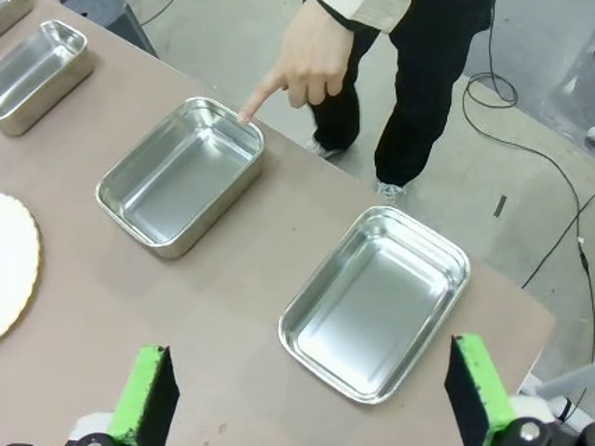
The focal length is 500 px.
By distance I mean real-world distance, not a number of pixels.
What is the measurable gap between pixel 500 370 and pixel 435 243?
0.154 m

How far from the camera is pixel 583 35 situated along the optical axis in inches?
77.23

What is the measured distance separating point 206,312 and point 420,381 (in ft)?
0.774

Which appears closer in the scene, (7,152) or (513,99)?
(7,152)

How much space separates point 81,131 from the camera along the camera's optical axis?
650 millimetres

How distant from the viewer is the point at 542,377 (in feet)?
4.334

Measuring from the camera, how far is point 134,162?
57.5 cm

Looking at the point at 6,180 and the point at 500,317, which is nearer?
the point at 500,317

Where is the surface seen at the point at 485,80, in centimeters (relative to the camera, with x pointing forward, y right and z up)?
(184.1, 74.7, 56.2)

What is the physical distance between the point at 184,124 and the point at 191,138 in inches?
0.97

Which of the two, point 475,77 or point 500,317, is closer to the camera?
point 500,317

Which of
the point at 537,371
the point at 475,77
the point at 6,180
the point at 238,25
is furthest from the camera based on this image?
the point at 238,25

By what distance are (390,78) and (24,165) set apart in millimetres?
1524

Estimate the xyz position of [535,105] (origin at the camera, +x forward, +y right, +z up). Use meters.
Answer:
(1.775, 0.932, 0.455)

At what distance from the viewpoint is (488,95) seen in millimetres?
1803

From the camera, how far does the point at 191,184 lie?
0.602m

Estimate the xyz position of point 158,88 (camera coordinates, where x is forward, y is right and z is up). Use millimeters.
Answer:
(677, -197, 191)

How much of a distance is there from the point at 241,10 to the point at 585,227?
1674 mm

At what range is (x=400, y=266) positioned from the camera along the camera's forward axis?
544mm

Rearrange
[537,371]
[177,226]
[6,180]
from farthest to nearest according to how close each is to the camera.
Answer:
[537,371] → [6,180] → [177,226]

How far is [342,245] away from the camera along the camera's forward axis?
0.504 meters

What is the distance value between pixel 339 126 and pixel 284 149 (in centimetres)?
94.8

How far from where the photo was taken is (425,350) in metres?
0.500
